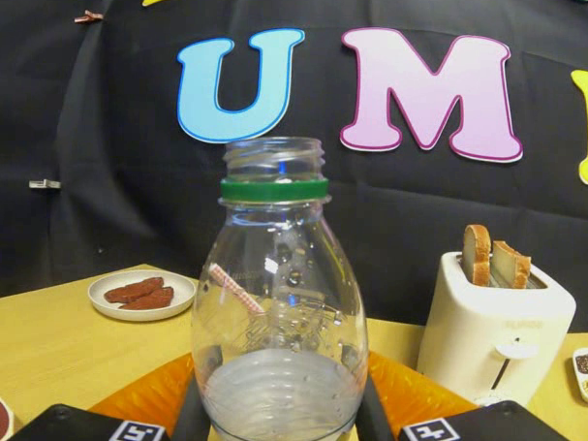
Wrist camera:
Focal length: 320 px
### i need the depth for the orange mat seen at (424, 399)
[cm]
8.8 centimeters

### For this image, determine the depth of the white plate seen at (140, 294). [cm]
48.5 centimeters

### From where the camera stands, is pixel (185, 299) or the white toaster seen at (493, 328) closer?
the white toaster seen at (493, 328)

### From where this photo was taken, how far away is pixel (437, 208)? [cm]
52.5 centimeters

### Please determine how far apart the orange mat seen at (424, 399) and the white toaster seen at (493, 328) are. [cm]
14.7 centimeters

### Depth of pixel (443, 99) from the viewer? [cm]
49.6 centimeters

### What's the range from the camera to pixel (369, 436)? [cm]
7.9 centimeters

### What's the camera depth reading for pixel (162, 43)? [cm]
70.4 centimeters

